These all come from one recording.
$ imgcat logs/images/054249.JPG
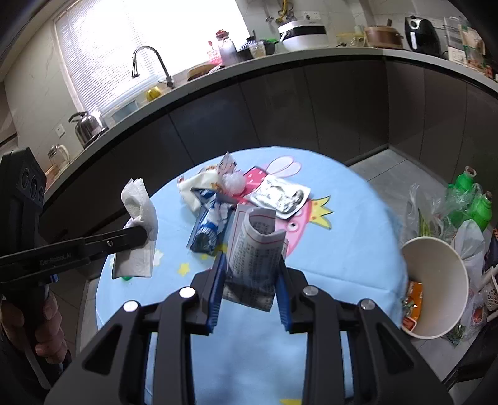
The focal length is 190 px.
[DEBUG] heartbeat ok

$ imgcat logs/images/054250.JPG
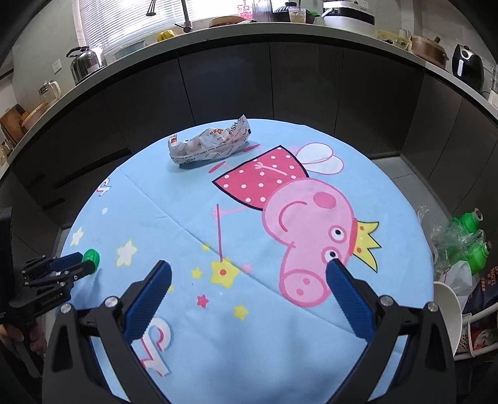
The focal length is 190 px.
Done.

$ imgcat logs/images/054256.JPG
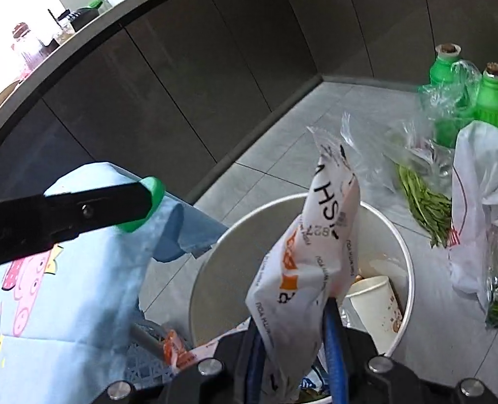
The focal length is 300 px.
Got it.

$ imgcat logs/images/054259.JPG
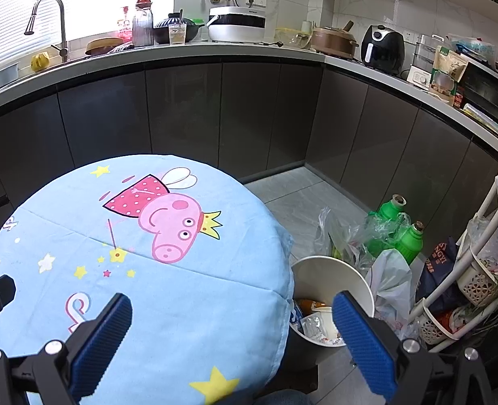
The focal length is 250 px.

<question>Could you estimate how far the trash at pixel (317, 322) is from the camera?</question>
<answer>Approximately 480 mm.</answer>
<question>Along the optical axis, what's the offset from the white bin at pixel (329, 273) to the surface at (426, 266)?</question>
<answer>Approximately 284 mm.</answer>
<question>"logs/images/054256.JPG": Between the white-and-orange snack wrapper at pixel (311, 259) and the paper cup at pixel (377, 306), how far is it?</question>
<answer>Approximately 226 mm.</answer>
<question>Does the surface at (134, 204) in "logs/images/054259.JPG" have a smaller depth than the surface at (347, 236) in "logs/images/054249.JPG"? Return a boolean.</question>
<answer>False</answer>
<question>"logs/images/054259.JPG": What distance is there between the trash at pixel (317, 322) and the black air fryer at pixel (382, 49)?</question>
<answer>Approximately 1452 mm.</answer>
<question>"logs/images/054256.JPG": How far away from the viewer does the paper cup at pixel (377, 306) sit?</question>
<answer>Approximately 281 mm.</answer>
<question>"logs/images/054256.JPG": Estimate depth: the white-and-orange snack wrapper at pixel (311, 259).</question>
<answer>Approximately 104 mm.</answer>
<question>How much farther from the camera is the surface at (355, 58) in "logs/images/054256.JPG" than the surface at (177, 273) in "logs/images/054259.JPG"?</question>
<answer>836 mm.</answer>
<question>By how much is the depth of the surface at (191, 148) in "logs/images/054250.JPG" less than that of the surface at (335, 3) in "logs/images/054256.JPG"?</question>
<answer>715 mm.</answer>
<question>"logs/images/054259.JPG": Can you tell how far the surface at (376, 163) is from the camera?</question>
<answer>Approximately 1239 mm.</answer>
